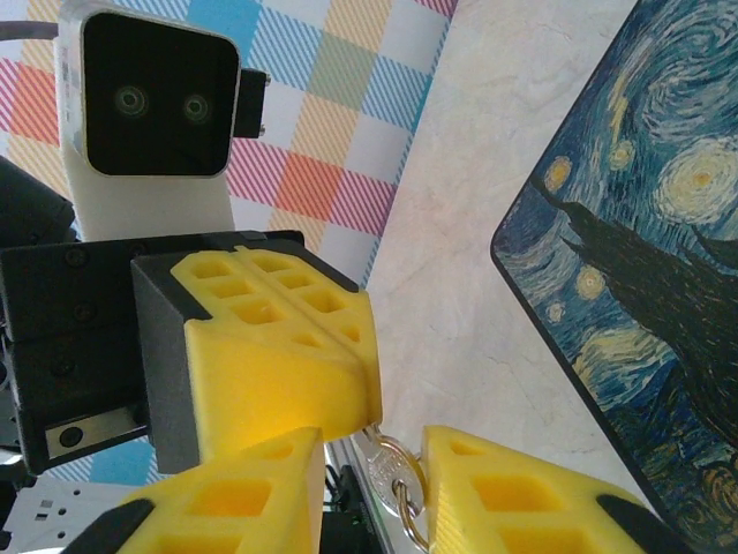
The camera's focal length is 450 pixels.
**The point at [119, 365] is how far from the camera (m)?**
Looks like 0.133 m.

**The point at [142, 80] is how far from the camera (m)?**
Looks like 0.122 m.

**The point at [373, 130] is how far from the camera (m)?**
Looks like 0.703 m.

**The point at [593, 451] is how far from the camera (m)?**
Looks like 0.266 m.

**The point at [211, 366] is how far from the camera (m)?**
Looks like 0.092 m.

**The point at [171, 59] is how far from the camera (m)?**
Looks like 0.124 m.

